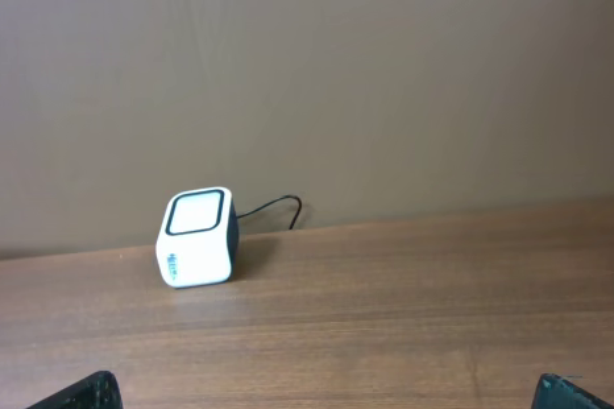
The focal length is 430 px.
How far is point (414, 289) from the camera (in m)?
0.46
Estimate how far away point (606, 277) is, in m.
0.43
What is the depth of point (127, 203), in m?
0.67
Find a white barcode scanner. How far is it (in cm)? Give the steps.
Location: (200, 232)
Edge pixels: (157, 243), (238, 232)
Span in pixels = sqrt((238 - 157)**2 + (243 - 232)**2) = 82 px
Actual span ~ 9.8 cm
Depth = focal length * actual span / span in pixels = 430 * 9.8 / 82 = 51.4 cm
